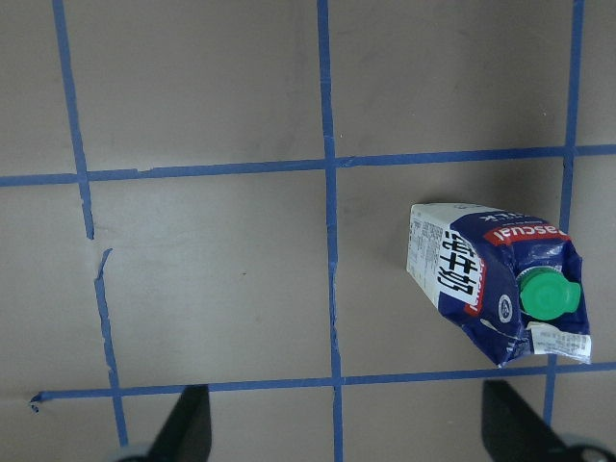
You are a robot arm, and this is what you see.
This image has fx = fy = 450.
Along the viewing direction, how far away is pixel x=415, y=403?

50.5 cm

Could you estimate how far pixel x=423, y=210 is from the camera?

42.1 cm

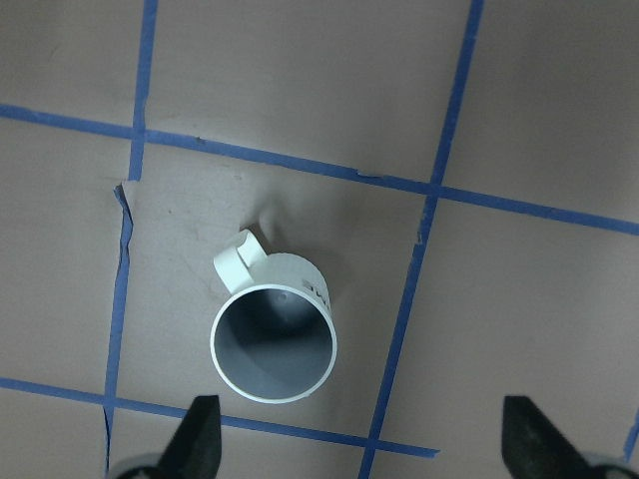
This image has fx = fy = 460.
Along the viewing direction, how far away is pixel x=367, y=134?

37.0 cm

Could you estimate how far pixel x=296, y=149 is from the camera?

37.1 cm

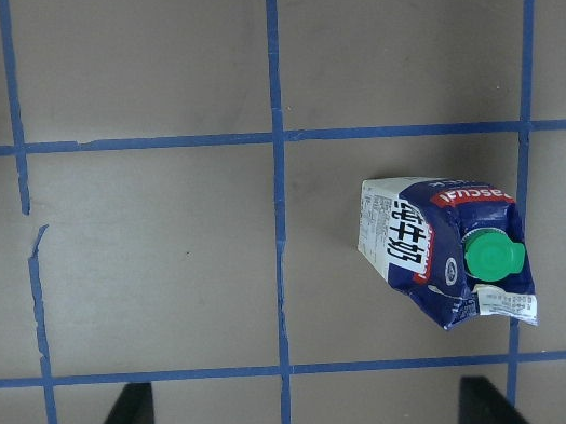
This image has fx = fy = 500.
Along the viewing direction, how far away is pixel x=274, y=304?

51.0 cm

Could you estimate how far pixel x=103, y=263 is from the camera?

49.2 cm

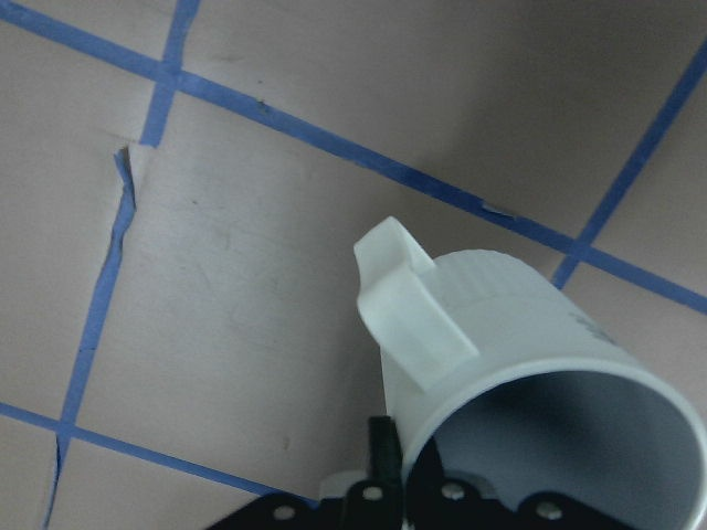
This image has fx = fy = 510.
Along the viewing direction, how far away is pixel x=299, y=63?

25.3 cm

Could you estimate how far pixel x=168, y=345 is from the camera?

31.2 cm

